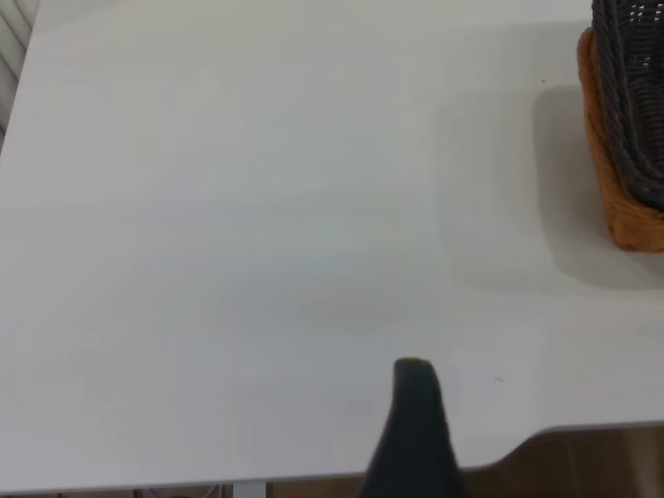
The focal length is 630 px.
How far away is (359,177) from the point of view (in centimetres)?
57.4

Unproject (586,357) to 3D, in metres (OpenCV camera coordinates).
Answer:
(0.191, 0.078, 0.493)

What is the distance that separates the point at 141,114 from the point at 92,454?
1.036 ft

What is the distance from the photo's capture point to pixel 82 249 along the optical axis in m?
0.547

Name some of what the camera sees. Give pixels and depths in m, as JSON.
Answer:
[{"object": "baskets", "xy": [624, 208], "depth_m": 0.446}]

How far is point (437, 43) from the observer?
64.4cm

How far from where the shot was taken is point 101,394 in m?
0.489

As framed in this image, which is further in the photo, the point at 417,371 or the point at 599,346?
the point at 599,346

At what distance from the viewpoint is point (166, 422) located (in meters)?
0.478

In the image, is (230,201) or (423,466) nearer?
(423,466)

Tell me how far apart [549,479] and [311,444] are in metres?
0.837

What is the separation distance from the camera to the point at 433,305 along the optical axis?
515mm

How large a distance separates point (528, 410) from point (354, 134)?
0.288 metres

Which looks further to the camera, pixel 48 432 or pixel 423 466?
pixel 48 432

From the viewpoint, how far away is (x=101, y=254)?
544mm

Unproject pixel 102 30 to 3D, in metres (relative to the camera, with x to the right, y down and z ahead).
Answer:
(-0.245, -0.234, 0.664)

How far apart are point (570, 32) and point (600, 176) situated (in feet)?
0.810

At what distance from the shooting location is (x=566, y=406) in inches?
18.75
